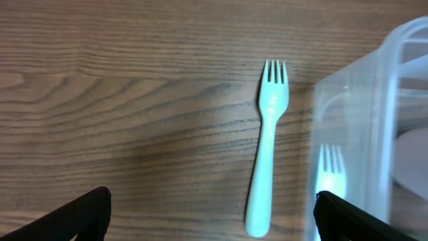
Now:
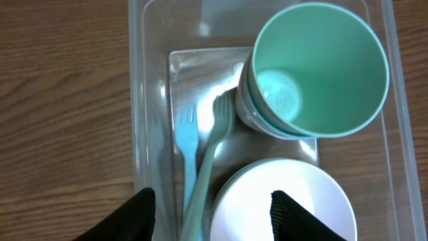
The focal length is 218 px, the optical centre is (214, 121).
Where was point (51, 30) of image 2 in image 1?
[204, 28]
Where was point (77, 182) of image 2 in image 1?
[206, 209]
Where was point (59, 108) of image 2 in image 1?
[198, 122]
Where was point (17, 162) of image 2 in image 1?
[146, 173]
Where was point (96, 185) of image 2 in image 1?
[226, 217]
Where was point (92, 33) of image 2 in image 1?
[249, 40]
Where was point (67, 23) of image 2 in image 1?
[223, 23]
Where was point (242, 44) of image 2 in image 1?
[418, 86]
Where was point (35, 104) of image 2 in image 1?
[174, 111]
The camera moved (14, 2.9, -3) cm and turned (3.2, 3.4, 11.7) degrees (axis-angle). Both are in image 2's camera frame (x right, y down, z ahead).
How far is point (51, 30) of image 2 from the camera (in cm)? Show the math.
Same point in image 1: (204, 28)
Lens distortion: small
Corrected for the turn = (204, 28) rotated by (-3.2, -3.4, -11.7) degrees = (174, 47)
Disparity in x = 174 - 51 = 123 px
Pixels from centre = 174 - 214 = -40 px
Depth = (focal length × move right - pixels from centre × move ahead) / disparity = (218 × 14 - (-40) × (-3)) / 123 = (3052 - 120) / 123 = 2932 / 123 = 23.8 cm
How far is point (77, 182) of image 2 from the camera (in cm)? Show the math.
Same point in image 1: (206, 209)
Lens distortion: small
Corrected for the turn = (206, 209) rotated by (-3.2, -3.4, -11.7) degrees = (213, 225)
Disparity in x = 213 - 77 = 136 px
Pixels from centre = 213 - 214 = -1 px
Depth = (focal length × move right - pixels from centre × move ahead) / disparity = (218 × 14 - (-1) × (-3)) / 136 = (3052 - 3) / 136 = 3049 / 136 = 22.4 cm
